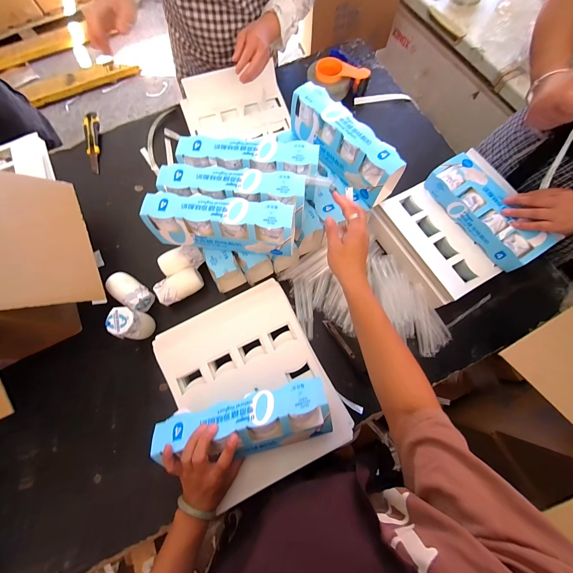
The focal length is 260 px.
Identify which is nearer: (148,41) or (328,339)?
(328,339)

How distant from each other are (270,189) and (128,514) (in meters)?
0.66

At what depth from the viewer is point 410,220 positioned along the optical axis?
613mm

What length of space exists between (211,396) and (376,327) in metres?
0.33

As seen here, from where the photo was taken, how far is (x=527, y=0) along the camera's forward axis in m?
0.79

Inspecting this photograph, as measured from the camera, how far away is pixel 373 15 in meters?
0.88

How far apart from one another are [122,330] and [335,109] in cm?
59.0

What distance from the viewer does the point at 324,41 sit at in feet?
3.06

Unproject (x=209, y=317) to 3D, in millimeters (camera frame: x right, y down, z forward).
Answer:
(-157, 64, 532)

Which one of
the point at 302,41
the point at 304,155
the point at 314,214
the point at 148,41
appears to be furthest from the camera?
the point at 148,41

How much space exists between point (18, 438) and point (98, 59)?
236.8cm

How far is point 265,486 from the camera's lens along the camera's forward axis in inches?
18.02

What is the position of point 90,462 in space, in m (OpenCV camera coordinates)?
(-0.389, 0.348, 0.515)

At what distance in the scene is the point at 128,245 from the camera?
0.65 m

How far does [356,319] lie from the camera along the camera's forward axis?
1.351ft

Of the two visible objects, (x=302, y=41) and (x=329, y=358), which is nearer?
(x=329, y=358)

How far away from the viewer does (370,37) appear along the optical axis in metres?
0.93

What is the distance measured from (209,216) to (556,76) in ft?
2.06

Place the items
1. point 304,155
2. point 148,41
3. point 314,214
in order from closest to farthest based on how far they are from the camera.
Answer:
point 304,155
point 314,214
point 148,41

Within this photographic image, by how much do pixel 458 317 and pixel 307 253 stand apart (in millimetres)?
365

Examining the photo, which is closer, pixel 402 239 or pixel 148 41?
pixel 402 239

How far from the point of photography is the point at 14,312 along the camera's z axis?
0.44 metres

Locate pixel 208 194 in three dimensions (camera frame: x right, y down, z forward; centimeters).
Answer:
(-14.4, -17.0, 48.0)
